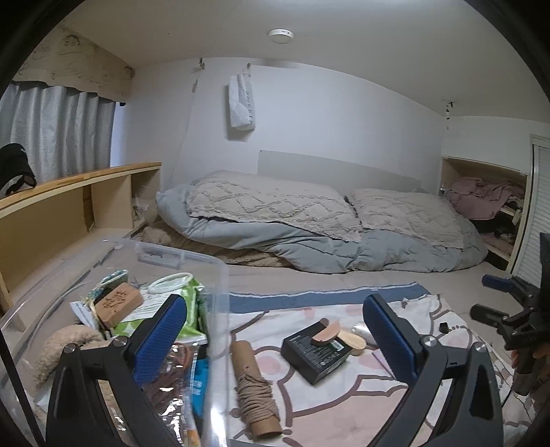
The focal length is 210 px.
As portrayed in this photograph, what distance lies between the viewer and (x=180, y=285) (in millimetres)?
304

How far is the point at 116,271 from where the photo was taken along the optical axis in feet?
0.98

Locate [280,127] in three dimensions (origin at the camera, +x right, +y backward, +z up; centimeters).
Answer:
(4.2, -104.5, 58.9)

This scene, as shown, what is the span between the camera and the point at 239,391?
0.27 meters

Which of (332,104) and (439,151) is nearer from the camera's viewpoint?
(332,104)

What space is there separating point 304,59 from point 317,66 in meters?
0.11

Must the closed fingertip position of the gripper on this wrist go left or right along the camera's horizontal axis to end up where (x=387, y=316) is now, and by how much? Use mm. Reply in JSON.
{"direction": "right", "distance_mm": 54}

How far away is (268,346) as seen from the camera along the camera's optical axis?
39.6cm

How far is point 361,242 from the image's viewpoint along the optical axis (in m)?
0.78

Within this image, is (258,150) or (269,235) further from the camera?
(258,150)

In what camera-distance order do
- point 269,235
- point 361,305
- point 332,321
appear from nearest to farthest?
point 332,321, point 361,305, point 269,235

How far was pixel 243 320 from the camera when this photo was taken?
0.44 meters

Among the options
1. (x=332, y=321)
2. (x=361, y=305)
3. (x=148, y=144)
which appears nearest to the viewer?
(x=332, y=321)

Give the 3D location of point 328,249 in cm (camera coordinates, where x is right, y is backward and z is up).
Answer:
(20.6, -75.4, -5.1)

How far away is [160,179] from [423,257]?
143.8cm

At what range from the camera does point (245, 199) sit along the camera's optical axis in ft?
2.56

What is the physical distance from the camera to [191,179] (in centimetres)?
108.8

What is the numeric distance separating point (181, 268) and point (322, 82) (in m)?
1.21

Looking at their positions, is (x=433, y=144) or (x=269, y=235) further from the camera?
(x=433, y=144)

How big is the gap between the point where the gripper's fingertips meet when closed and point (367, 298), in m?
0.06

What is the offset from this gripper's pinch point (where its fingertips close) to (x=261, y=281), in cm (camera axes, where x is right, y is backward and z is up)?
(-3.4, -53.2, -11.0)

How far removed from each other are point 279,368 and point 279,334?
8.5cm

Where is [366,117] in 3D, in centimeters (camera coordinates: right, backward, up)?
(58.1, -105.7, 72.6)

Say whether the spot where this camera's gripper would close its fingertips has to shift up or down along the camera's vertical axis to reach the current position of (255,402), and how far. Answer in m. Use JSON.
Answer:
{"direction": "down", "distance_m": 0.210}

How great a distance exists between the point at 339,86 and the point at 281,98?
375mm

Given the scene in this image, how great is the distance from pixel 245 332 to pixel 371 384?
28.6 cm

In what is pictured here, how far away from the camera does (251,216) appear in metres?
0.75
